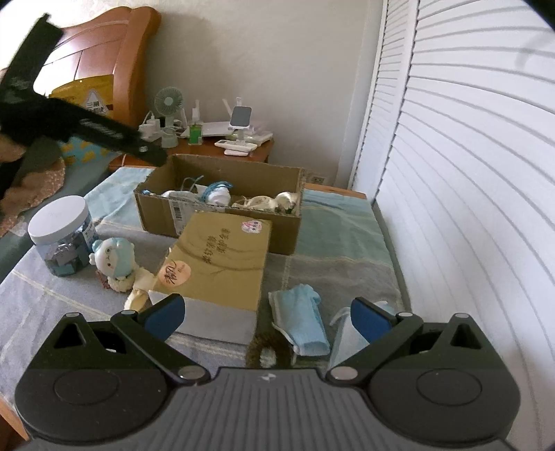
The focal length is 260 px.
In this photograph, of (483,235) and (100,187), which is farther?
(100,187)

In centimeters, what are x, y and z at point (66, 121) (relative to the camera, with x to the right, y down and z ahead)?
(-13.8, -7.9, 12.2)

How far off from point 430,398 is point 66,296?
353 millimetres

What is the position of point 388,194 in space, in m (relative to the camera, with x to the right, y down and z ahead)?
(0.228, -0.082, 0.451)

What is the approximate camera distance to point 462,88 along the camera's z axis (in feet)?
0.650

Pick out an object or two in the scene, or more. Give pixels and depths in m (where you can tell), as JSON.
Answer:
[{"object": "blue-haired doll", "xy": [114, 256], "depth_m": 0.242}, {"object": "flat yellow carton", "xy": [222, 256], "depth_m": 0.239}, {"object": "lidded clear jar", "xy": [58, 236]}, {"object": "brown fuzzy ring", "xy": [267, 350]}, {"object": "folded blue face mask", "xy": [301, 318], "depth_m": 0.222}, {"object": "cardboard box", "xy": [156, 211], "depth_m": 0.322}]

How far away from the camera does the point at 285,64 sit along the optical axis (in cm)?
80.1

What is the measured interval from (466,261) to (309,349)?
172 mm

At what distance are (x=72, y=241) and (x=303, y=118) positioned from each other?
0.890 metres

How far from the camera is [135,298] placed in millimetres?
244

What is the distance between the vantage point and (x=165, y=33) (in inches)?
29.28

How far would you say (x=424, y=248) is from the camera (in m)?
0.287

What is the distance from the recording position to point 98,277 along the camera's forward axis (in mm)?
277

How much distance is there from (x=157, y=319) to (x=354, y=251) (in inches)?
11.85

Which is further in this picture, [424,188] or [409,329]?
[424,188]

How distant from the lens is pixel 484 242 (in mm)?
170

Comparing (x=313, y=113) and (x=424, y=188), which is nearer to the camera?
(x=424, y=188)

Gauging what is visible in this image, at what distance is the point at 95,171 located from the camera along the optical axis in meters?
0.691
